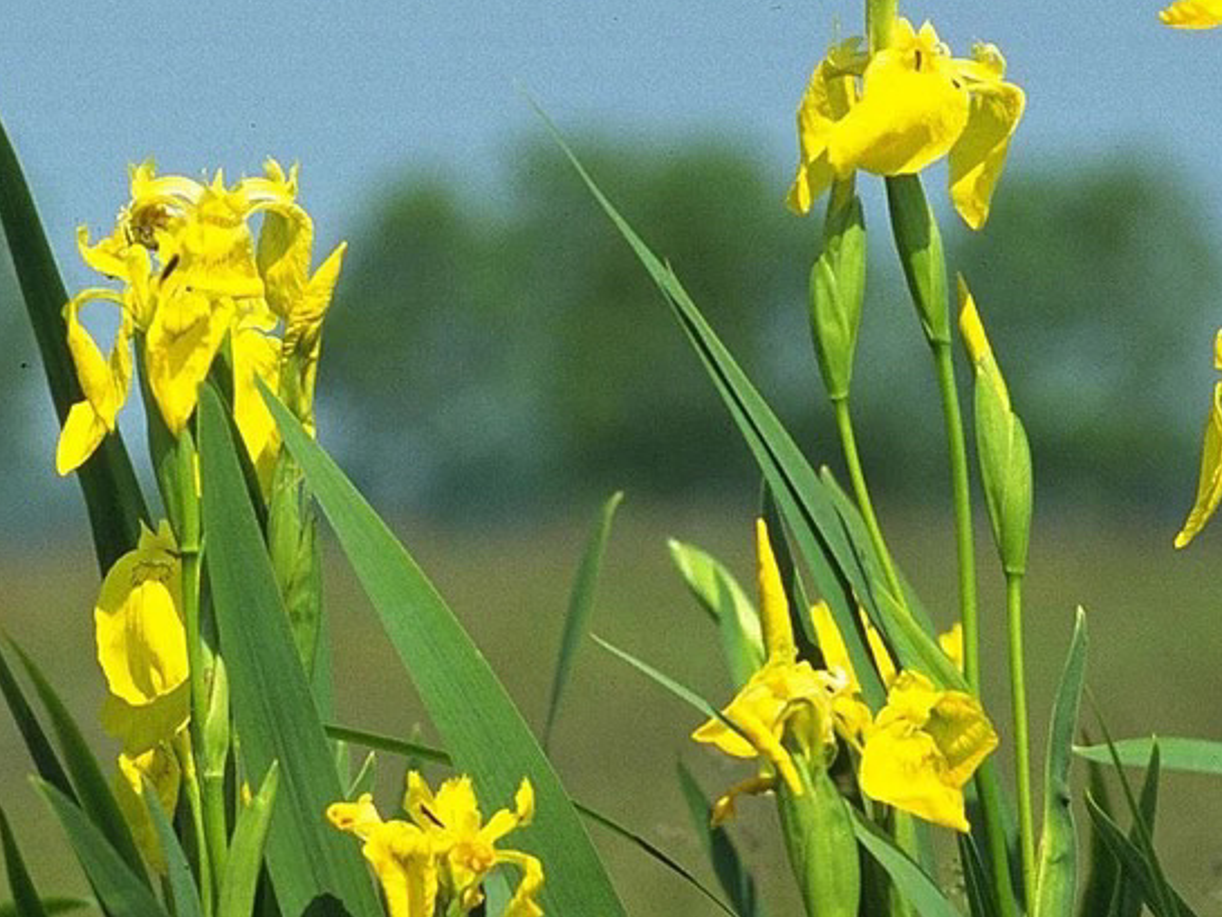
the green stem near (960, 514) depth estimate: 108 cm.
